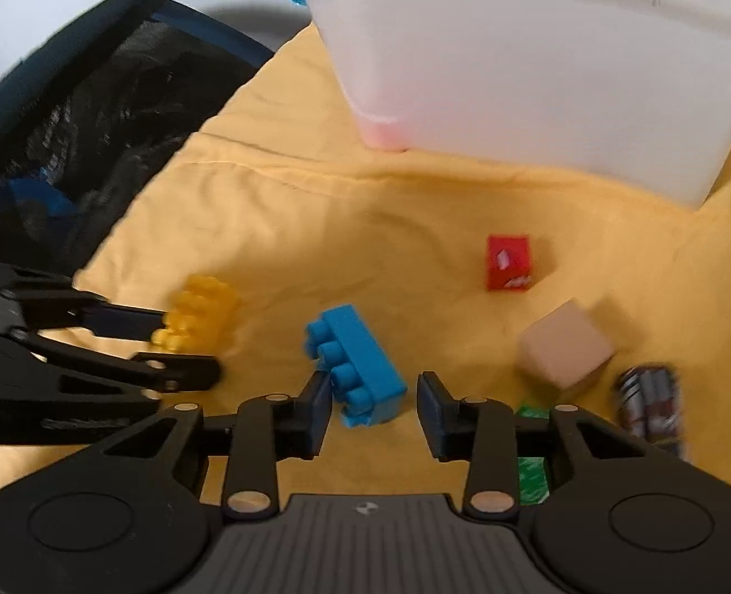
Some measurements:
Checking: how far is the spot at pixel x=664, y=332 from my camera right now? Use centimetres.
About 15.7 centimetres.
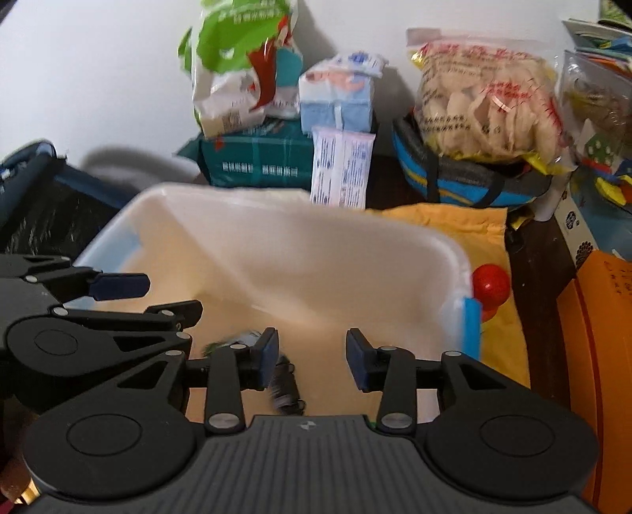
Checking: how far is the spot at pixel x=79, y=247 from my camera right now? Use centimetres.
About 55.1 centimetres.
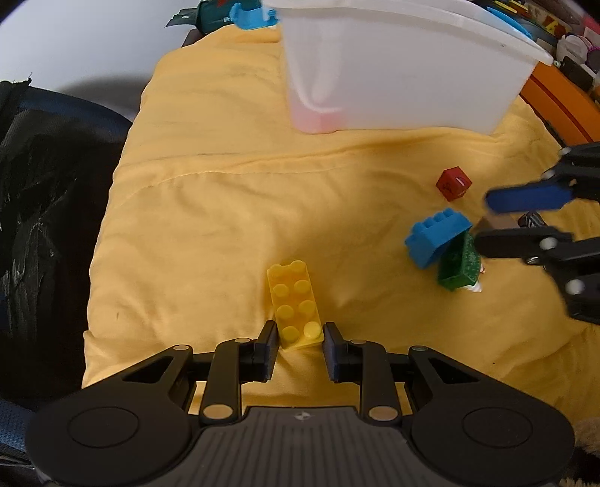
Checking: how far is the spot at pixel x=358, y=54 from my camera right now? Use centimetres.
About 15.8 centimetres.
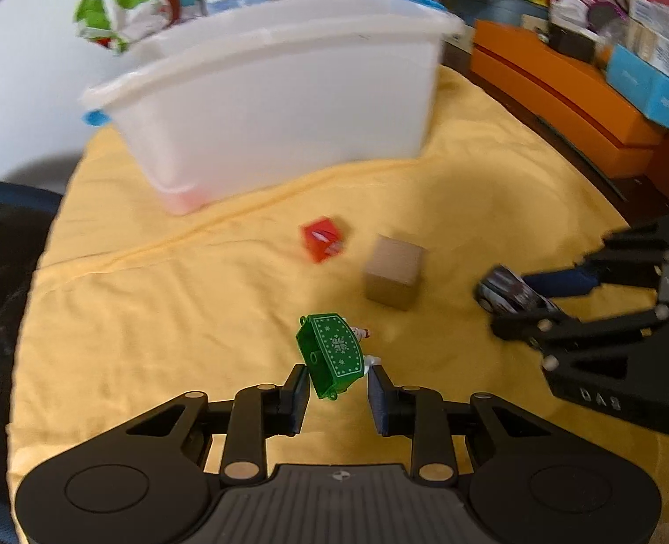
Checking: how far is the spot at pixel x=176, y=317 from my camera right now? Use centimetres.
About 20.1 centimetres.
